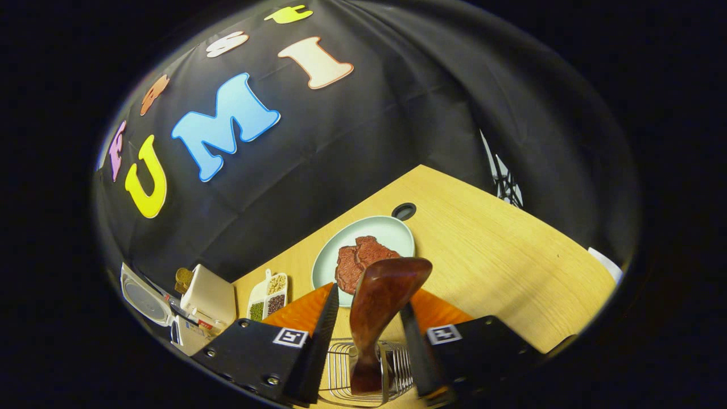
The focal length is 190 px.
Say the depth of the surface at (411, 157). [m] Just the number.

0.577

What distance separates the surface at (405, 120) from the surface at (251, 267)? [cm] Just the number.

79.9

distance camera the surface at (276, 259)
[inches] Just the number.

18.3

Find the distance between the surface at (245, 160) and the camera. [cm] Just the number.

45.1

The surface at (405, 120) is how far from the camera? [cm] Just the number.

52.6

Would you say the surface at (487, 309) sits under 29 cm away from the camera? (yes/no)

Yes

